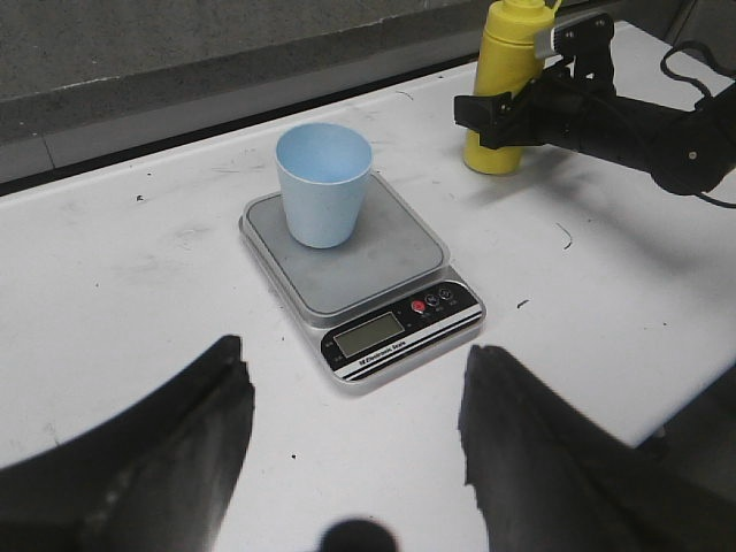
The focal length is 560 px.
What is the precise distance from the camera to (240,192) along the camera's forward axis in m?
0.569

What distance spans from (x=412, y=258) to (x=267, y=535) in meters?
0.234

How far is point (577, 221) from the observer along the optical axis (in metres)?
0.587

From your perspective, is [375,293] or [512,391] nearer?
[512,391]

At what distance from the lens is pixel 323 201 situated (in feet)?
1.377

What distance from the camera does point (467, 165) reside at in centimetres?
63.3

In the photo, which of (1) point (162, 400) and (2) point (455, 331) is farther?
(2) point (455, 331)

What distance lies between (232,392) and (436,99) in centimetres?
66.8

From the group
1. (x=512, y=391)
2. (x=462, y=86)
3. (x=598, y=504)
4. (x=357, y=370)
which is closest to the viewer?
(x=598, y=504)

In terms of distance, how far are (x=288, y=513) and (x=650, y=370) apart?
0.308 metres

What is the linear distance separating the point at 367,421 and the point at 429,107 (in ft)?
1.425

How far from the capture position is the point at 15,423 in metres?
0.388

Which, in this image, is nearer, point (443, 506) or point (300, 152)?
point (443, 506)

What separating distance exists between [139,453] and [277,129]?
23.63 inches

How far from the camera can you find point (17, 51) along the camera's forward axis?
52.9 cm

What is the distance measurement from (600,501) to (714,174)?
17.00 inches

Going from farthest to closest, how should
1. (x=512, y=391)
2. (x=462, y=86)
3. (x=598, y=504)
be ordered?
(x=462, y=86), (x=512, y=391), (x=598, y=504)

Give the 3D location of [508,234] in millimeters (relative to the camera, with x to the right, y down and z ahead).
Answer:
(140, -17, 564)

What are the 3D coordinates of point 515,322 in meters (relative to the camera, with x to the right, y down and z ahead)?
(0.127, 0.062, 0.487)

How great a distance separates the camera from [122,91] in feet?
1.738

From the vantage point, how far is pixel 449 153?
0.648 meters

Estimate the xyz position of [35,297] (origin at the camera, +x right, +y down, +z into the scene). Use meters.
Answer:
(-0.270, 0.038, 0.460)

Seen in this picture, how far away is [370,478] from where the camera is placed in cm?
38.4
